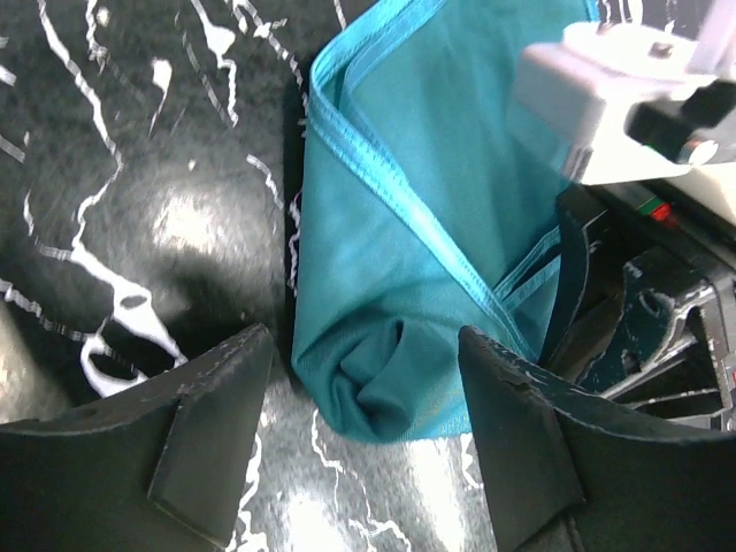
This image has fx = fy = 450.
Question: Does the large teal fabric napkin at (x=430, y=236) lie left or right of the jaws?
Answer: right

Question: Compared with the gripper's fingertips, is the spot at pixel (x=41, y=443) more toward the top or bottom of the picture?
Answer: bottom

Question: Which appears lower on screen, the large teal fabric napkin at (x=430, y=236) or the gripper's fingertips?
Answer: the gripper's fingertips

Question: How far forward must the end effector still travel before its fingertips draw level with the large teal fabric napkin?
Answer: around 44 millimeters

